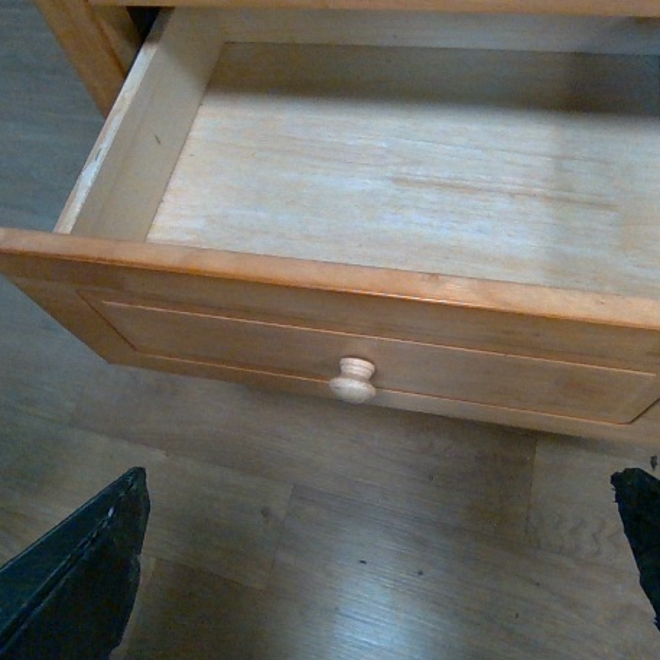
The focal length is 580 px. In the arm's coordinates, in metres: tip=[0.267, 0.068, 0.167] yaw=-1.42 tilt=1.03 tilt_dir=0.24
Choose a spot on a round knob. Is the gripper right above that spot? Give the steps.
Round knob: pixel (354, 380)
Going straight down, the gripper lands at: (408, 630)
Error right in the picture ≈ -0.017 m
Error up in the picture ≈ 0.099 m
Picture right, in the arm's axes = (cos(yaw), sin(yaw)) = (cos(-1.42), sin(-1.42)) = (0.150, -0.989)
Picture up, in the arm's axes = (-sin(yaw), cos(yaw)) = (0.989, 0.150)
Move = error right · picture right + error up · picture up = -0.017 · (0.150, -0.989) + 0.099 · (0.989, 0.150) = (0.095, 0.032) m
Target = tip + move = (0.267, 0.068) + (0.095, 0.032) = (0.362, 0.100) m
Distance to move = √(0.095² + 0.032²) = 0.100 m
Lined up (within 0.02 m)? 0.100 ≥ 0.02, so no
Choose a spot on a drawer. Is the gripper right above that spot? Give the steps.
Drawer: pixel (412, 189)
Going straight down, the gripper lands at: (408, 630)
Error right in the picture ≈ 0.021 m
Error up in the picture ≈ 0.251 m
Picture right, in the arm's axes = (cos(yaw), sin(yaw)) = (cos(-1.42), sin(-1.42)) = (0.150, -0.989)
Picture up, in the arm's axes = (-sin(yaw), cos(yaw)) = (0.989, 0.150)
Move = error right · picture right + error up · picture up = 0.021 · (0.150, -0.989) + 0.251 · (0.989, 0.150) = (0.251, 0.017) m
Target = tip + move = (0.267, 0.068) + (0.251, 0.017) = (0.518, 0.085) m
Distance to move = √(0.251² + 0.017²) = 0.252 m
Lined up (within 0.02 m)? 0.252 ≥ 0.02, so no
